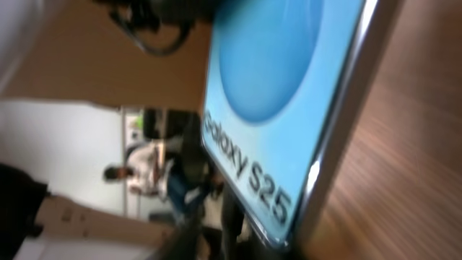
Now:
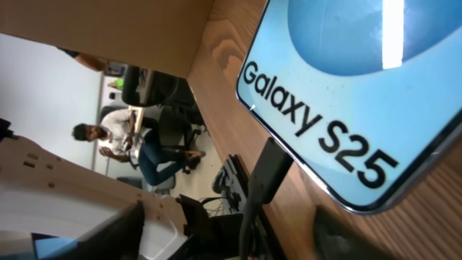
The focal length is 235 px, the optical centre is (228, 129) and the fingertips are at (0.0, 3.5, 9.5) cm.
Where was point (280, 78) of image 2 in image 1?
[223, 127]
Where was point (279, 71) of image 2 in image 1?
[222, 121]
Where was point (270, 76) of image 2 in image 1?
[218, 125]
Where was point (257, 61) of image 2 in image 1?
[210, 112]
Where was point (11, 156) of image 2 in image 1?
[51, 214]
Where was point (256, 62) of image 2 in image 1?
[210, 113]
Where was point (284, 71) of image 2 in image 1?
[225, 120]
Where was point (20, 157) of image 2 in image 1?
[58, 214]
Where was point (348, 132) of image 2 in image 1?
[262, 173]
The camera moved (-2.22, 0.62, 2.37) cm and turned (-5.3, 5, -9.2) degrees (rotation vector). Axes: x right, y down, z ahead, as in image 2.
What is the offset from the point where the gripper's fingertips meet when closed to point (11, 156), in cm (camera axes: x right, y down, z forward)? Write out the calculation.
Match in image 1: (51, 214)
Lens distortion: small
Corrected for the turn = (51, 214) rotated by (5.3, -5, 9.2) degrees = (11, 163)
Disparity in y = 163 - 156 = 7 px, too small to triangulate
Estimated depth ≈ 17.6 cm
Right of the camera ≈ -16.5 cm
Down from the camera ≈ 2.0 cm
Offset = (right, down, depth) - fingertips = (-16.5, 2.0, 17.6) - (0.0, 3.5, 9.5) = (-16.5, -1.5, 8.1) cm
Between the fingers? no
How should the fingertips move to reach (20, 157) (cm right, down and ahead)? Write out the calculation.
Match in image 1: (58, 214)
Lens distortion: small
Corrected for the turn = (58, 214) rotated by (5.3, -5, 9.2) degrees = (19, 165)
Disparity in y = 165 - 157 = 8 px, too small to triangulate
Estimated depth ≈ 18.1 cm
Right of the camera ≈ -16.3 cm
Down from the camera ≈ 2.2 cm
Offset = (right, down, depth) - fingertips = (-16.3, 2.2, 18.1) - (0.0, 3.5, 9.5) = (-16.3, -1.3, 8.6) cm
Between the fingers? no
